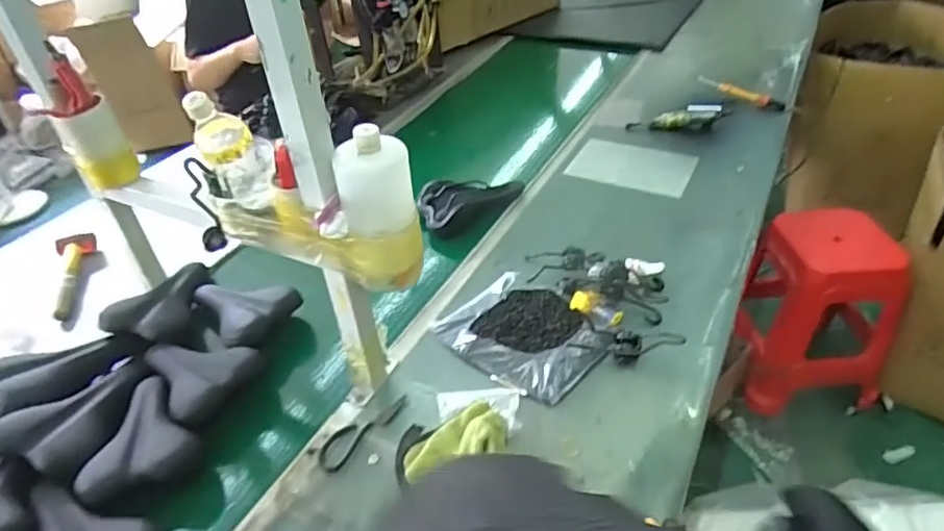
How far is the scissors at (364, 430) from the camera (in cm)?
95.8
